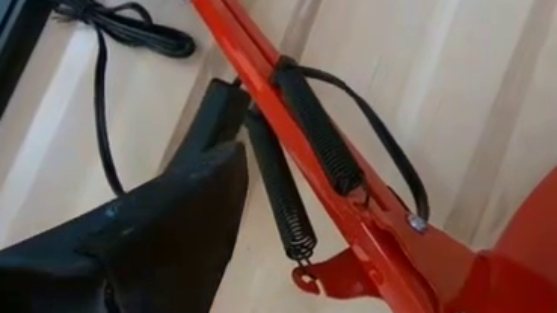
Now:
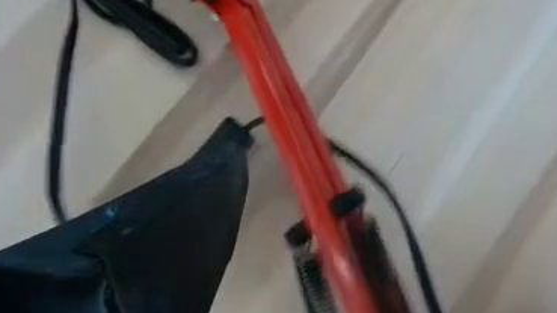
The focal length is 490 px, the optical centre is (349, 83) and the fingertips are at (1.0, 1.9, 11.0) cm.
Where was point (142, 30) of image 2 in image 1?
[151, 42]
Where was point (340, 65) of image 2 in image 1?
[307, 9]
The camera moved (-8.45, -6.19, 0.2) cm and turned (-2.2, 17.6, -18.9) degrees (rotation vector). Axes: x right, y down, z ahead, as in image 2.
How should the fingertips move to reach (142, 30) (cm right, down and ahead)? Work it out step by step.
In image 1: (151, 42)
Lens distortion: small
Corrected for the turn = (151, 42) rotated by (2.2, -17.6, 18.9) degrees = (-21, -89)
Parallax in x = -21 - 142 = -163 px
Pixels from centre = -21 - 349 = -370 px
Depth = (focal length * move right - pixels from centre * move ahead) / parallax = (490 * (-8.45) - (-370) * 0.2) / (-163) = (-4140.5 - (-74)) / (-163) = -4066.5 / (-163) = 24.9 cm
Right of the camera = (x - centre x) * depth / focal length = (142 - 349) * 24.9 / 490 = -10.5 cm
Down from the camera = (y - centre y) * depth / focal length = (30 - 83) * 24.9 / 490 = -2.7 cm
Offset = (right, down, depth) - fingertips = (-10.5, -2.7, 24.9) - (1.0, 1.9, 11.0) = (-11.5, -4.6, 13.9) cm
Between the fingers? no
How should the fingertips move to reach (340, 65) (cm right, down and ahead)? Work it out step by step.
In image 1: (307, 9)
Lens distortion: small
Corrected for the turn = (307, 9) rotated by (2.2, -17.6, 18.9) degrees = (181, -52)
Parallax in x = 181 - 340 = -159 px
Pixels from centre = 181 - 349 = -168 px
Depth = (focal length * move right - pixels from centre * move ahead) / parallax = (490 * (-8.45) - (-168) * 0.2) / (-159) = (-4140.5 - (-33.6)) / (-159) = -4106.9 / (-159) = 25.8 cm
Right of the camera = (x - centre x) * depth / focal length = (340 - 349) * 25.8 / 490 = -0.5 cm
Down from the camera = (y - centre y) * depth / focal length = (65 - 83) * 25.8 / 490 = -0.9 cm
Offset = (right, down, depth) - fingertips = (-0.5, -0.9, 25.8) - (1.0, 1.9, 11.0) = (-1.5, -2.8, 14.8) cm
Between the fingers? no
